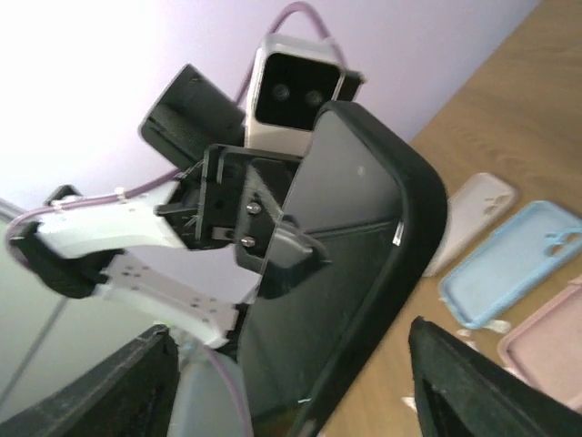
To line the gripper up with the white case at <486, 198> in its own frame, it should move 10 inches right and 4 inches down.
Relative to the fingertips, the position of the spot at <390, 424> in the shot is lower.
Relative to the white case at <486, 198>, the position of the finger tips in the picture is lower.
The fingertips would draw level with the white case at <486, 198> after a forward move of 14 inches.
